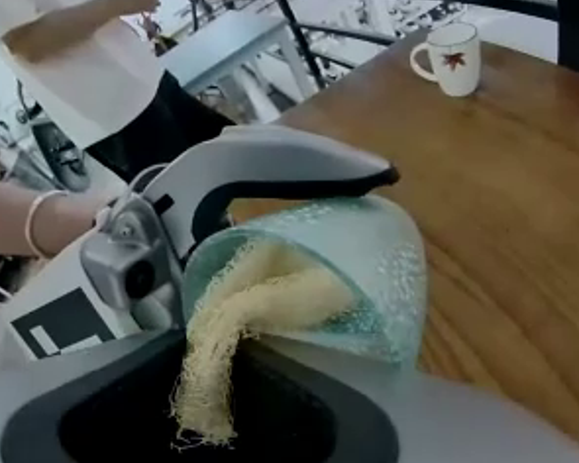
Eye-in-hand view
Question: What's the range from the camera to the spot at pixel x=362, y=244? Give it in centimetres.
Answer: ~9.4 cm

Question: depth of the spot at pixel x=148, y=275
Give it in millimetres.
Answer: ~127 mm

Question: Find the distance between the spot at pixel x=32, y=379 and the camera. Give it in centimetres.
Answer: ~5.4 cm

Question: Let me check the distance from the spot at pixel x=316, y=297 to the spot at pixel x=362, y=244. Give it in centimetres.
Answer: ~2.5 cm

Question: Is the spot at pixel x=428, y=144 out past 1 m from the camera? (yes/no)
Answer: No

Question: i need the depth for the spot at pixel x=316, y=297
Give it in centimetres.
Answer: ~10.5 cm

